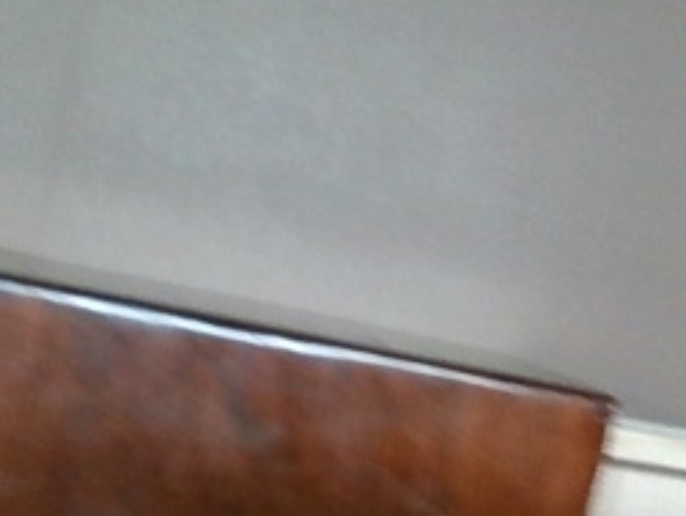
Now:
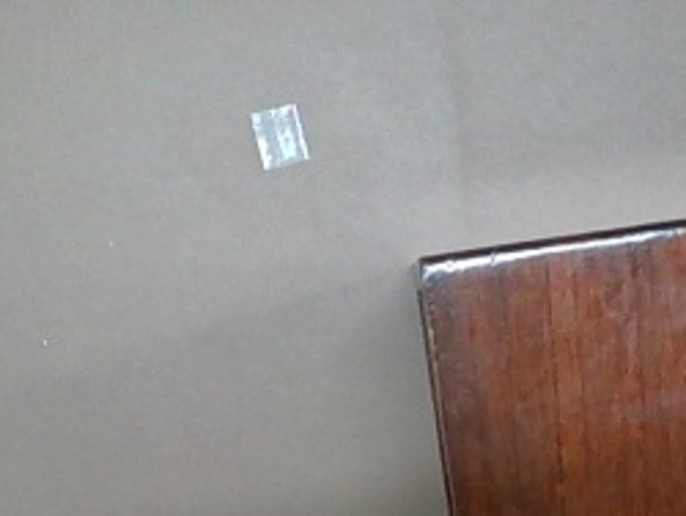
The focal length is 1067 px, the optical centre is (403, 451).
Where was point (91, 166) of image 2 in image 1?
out of view
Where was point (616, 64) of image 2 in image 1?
[255, 108]
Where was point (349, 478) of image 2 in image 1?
out of view
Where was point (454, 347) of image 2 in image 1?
out of view
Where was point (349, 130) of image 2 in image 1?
out of view
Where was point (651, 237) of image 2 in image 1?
out of view
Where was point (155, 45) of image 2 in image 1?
out of view
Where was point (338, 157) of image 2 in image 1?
out of view
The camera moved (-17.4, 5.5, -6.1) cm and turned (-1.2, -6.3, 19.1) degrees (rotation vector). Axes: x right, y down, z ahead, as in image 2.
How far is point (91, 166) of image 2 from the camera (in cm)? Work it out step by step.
Match in image 1: out of view, so can't triangulate
Estimated depth ≈ 55.2 cm
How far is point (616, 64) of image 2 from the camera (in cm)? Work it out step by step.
Match in image 1: (255, 108)
Lens distortion: small
Without the rotation = (255, 108) rotated by (1.2, 6.3, -19.1) degrees = (264, 137)
Disparity in x = 264 - 616 = -352 px
Pixels from centre = 264 - 403 = -139 px
Depth = (focal length × move right - pixels from centre × move ahead) / disparity = (1067 × (-17.4) - (-139) × (-6.1)) / (-352) = (-18565.8 - 847.9) / (-352) = -19413.7 / (-352) = 55.2 cm
